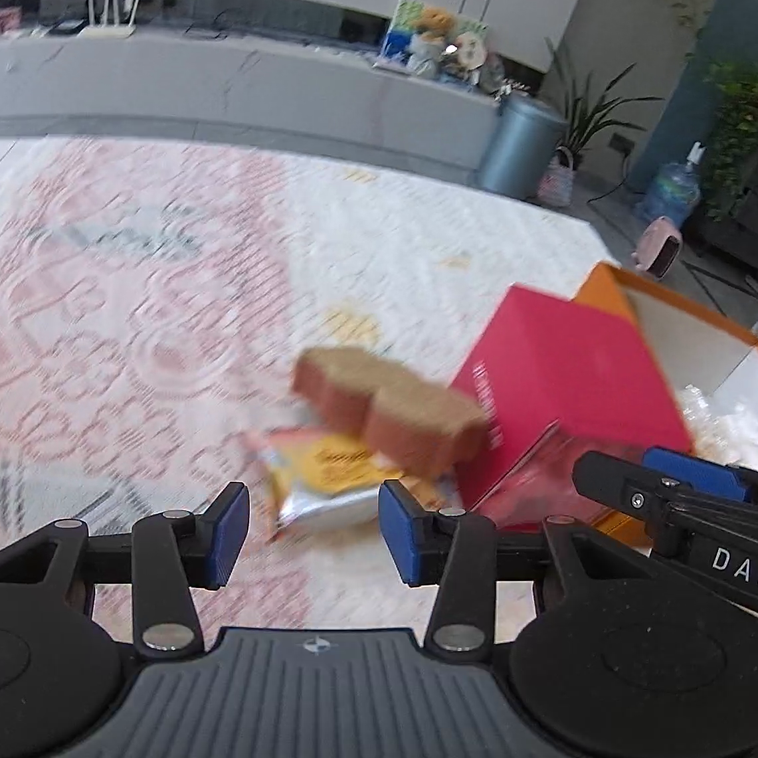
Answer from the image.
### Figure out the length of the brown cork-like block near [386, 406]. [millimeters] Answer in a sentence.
From one end to the other, the brown cork-like block near [386, 406] is roughly 126 mm.

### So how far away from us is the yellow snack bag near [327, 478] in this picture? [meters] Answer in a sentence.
The z-distance from the camera to the yellow snack bag near [327, 478] is 0.270 m.

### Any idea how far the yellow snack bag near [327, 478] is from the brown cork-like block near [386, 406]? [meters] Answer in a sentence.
The real-world distance between the yellow snack bag near [327, 478] and the brown cork-like block near [386, 406] is approximately 0.051 m.

